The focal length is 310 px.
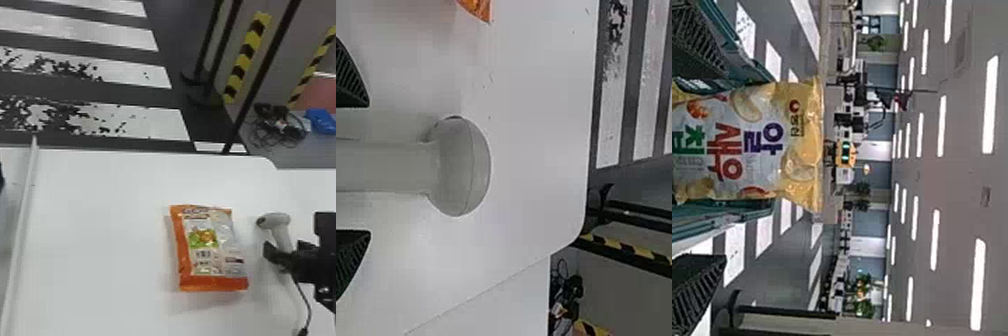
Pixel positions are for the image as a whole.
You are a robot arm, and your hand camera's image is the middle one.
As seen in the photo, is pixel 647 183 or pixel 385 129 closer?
pixel 385 129

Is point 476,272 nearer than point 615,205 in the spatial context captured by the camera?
Yes

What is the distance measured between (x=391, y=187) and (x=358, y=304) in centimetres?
11.3

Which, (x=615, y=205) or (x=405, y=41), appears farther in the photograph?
(x=615, y=205)

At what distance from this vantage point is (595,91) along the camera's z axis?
2120 mm

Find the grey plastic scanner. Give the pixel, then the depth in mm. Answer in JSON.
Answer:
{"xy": [366, 165], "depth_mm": 150}

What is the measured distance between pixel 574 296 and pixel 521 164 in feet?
6.66

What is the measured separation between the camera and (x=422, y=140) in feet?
0.78

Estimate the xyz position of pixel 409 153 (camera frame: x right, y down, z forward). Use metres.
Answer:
(-0.053, -0.008, 0.165)

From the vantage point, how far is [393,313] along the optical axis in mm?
238

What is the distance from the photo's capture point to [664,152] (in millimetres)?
3526

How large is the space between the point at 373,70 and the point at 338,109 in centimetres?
3.7

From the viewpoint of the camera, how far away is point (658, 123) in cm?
324.8

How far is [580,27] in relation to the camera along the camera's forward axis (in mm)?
401

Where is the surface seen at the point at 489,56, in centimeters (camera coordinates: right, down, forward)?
(-1.4, -10.4, 28.2)

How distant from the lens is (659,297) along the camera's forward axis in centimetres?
190.5

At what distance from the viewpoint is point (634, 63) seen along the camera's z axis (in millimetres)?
2570

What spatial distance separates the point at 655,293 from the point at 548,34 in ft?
6.57
